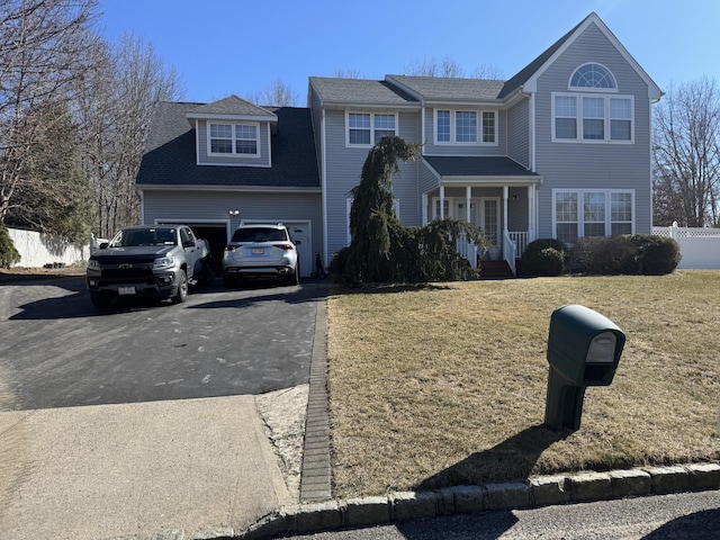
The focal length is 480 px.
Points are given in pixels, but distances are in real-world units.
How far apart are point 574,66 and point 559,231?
6085 millimetres

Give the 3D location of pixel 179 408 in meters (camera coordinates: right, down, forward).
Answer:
(-1.85, 1.43, 4.92)

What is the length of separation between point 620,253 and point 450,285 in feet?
21.4

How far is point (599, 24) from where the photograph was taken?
58.1 feet

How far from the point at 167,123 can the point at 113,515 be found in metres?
20.0

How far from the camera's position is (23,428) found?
4.49 metres

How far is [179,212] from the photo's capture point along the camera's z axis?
1777cm

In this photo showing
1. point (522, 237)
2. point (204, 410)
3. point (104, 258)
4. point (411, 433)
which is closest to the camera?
point (411, 433)

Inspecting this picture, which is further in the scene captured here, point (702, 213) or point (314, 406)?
point (702, 213)

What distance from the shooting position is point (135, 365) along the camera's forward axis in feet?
20.9

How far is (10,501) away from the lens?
3.32 meters

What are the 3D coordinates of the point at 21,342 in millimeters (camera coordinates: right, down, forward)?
(-5379, 1154, 7625)

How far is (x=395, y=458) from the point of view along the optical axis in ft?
12.3

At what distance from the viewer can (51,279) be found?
15984 mm

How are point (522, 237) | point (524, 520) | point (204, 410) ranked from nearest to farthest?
point (524, 520) < point (204, 410) < point (522, 237)

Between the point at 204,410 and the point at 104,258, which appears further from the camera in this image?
the point at 104,258

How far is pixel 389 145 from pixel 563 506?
33.7 feet

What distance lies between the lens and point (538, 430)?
4.17 meters

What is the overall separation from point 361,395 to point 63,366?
4.17 m

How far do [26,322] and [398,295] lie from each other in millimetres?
7514

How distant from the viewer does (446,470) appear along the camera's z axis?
357 centimetres

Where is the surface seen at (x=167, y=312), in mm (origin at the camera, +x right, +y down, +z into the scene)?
(-3913, 856, 9719)
